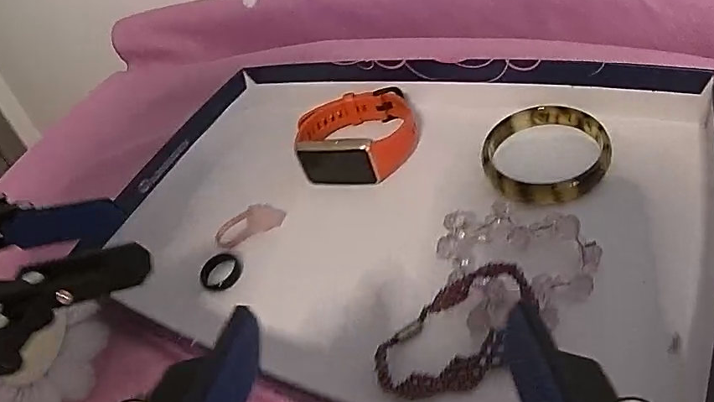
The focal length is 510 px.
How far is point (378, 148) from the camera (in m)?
0.247
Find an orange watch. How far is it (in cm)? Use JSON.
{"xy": [351, 161], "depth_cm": 25.1}
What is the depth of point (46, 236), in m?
0.205
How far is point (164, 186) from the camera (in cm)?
29.4
